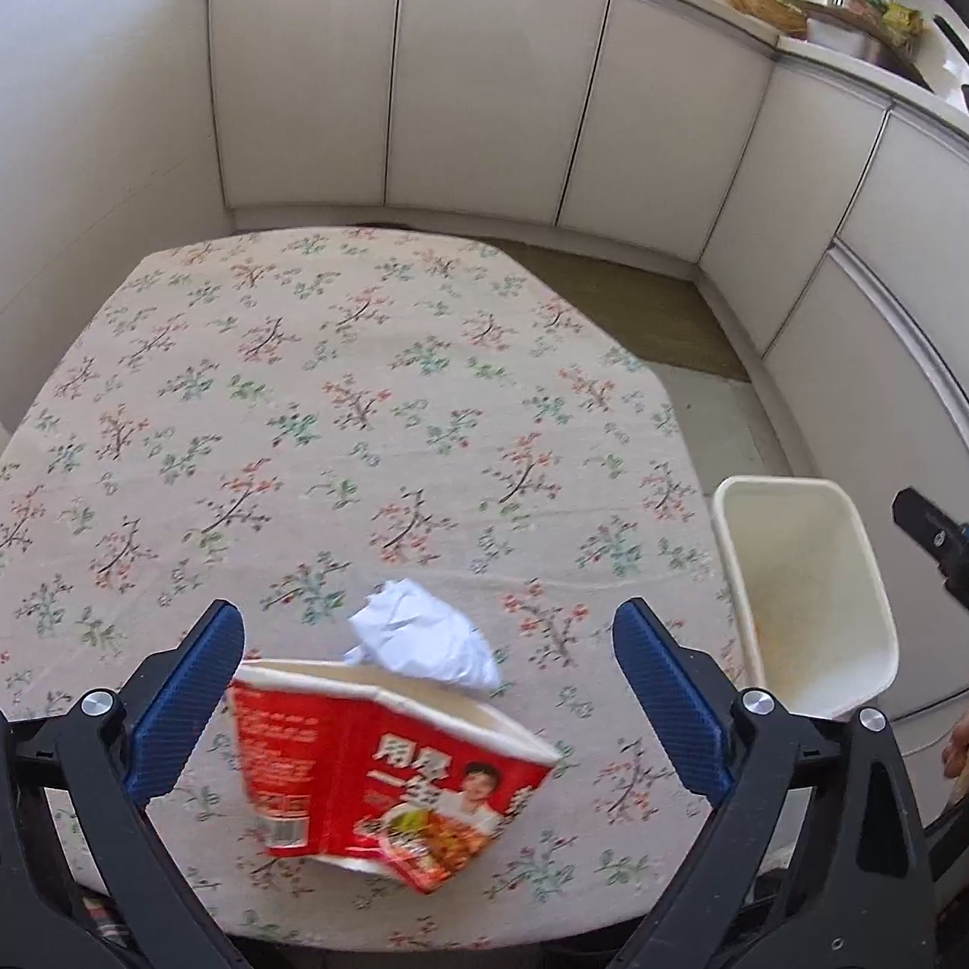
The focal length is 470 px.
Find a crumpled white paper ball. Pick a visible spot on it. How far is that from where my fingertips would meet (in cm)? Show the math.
Where the fingertips would meet: at (429, 600), depth ≈ 13.1 cm
Crumpled white paper ball: at (424, 639), depth ≈ 20.2 cm
Ahead = object depth - fingertip depth = 20.2 - 13.1 = 7.1 cm
Right of the fingertips ≈ -0.3 cm
Down from the fingertips ≈ 3.8 cm
Distance = √(ahead² + right² + down²) = √(7.1² + (-0.3)² + 3.8²) = 8.1 cm
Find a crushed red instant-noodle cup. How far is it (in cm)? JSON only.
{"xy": [386, 772], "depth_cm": 17.8}
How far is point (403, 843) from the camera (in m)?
0.16
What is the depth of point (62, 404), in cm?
33.1
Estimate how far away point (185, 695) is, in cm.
7.6
